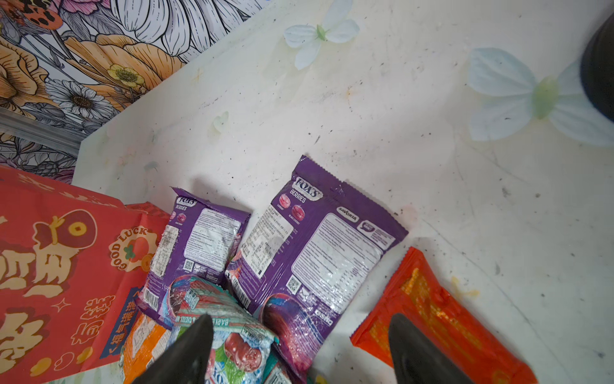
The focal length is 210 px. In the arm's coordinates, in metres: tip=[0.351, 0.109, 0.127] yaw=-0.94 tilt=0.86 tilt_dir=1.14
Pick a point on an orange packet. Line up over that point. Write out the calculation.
Orange packet: at (414, 296)
Going straight down, the gripper lands at: (356, 296)
Gap right in the picture ≈ 0.044 m
Gap up in the picture ≈ 0.004 m
Picture right, in the arm's axes = (cos(yaw), sin(yaw)) = (cos(-0.94), sin(-0.94)) = (0.590, -0.808)
Picture up, in the arm's axes = (-sin(yaw), cos(yaw)) = (0.808, 0.590)
Move = gap right × picture right + gap up × picture up = 0.044 × (0.590, -0.808) + 0.004 × (0.808, 0.590) = (0.029, -0.033) m
New position = tip + move = (0.351, 0.109) + (0.029, -0.033) = (0.380, 0.076) m
Length of the move = √(0.029² + (-0.033)²) = 0.044 m
Lined up before moving (within 0.02 m)? 0.044 ≥ 0.02, so no
